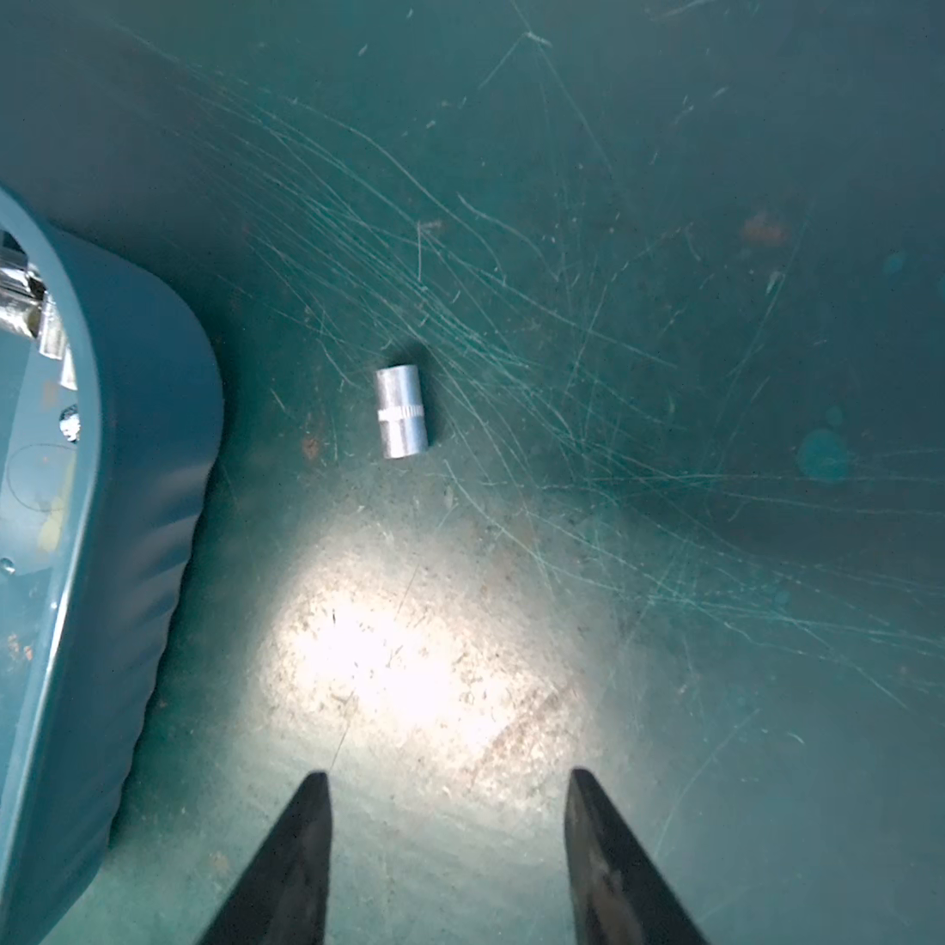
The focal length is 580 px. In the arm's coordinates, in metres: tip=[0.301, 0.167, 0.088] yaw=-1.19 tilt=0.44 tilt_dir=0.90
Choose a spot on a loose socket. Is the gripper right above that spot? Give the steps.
Loose socket: at (401, 423)
Where the gripper would land: (494, 663)
Offset right in the picture ≈ -0.025 m
Offset up in the picture ≈ 0.065 m
Picture right, in the arm's axes = (cos(yaw), sin(yaw)) = (cos(-1.19), sin(-1.19)) = (0.372, -0.928)
Picture up, in the arm's axes = (-sin(yaw), cos(yaw)) = (0.928, 0.372)
Move = offset right · picture right + offset up · picture up = -0.025 · (0.372, -0.928) + 0.065 · (0.928, 0.372) = (0.051, 0.047) m
New position = tip + move = (0.301, 0.167) + (0.051, 0.047) = (0.352, 0.214) m
Length of the move = √(0.051² + 0.047²) = 0.069 m
Lined up (within 0.02 m)? 0.069 ≥ 0.02, so no
